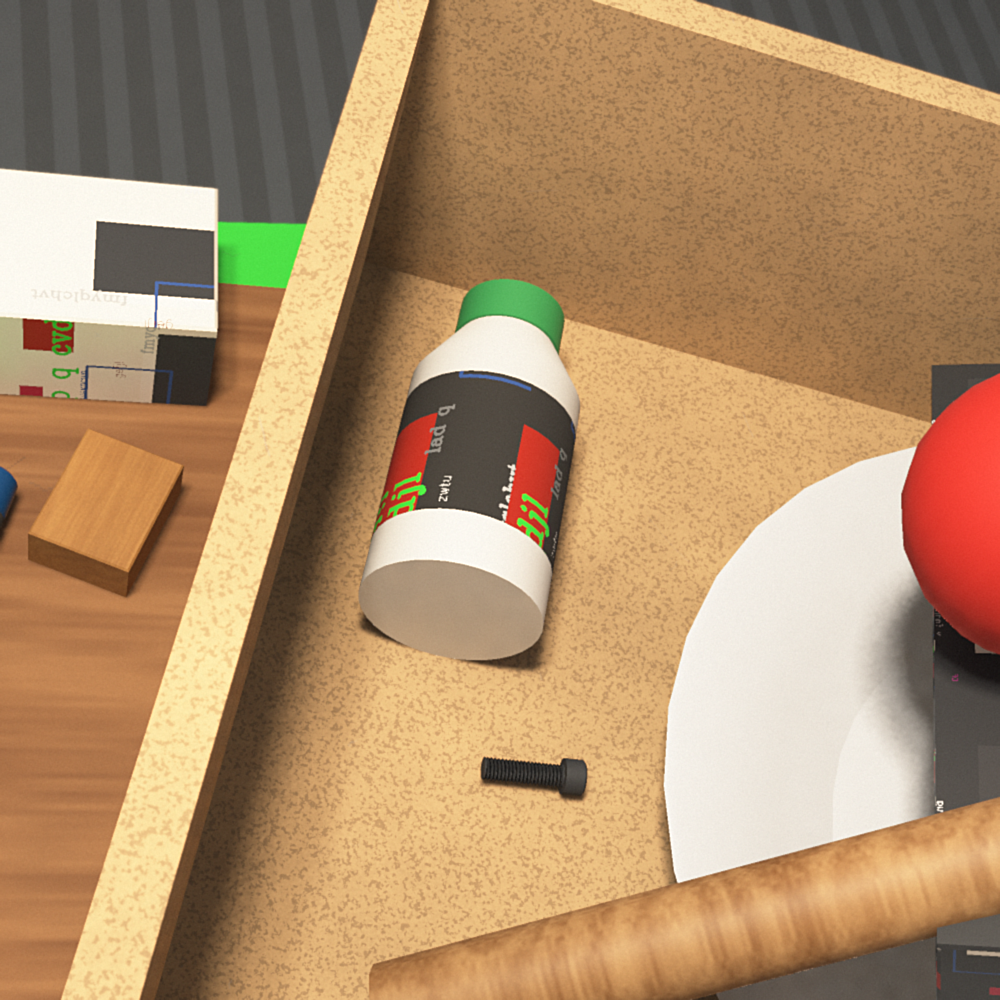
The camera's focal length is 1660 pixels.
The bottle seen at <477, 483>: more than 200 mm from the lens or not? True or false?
true

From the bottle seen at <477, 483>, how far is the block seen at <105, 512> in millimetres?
96 mm

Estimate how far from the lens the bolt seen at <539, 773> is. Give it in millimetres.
419 mm

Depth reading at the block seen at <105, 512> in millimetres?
424 mm

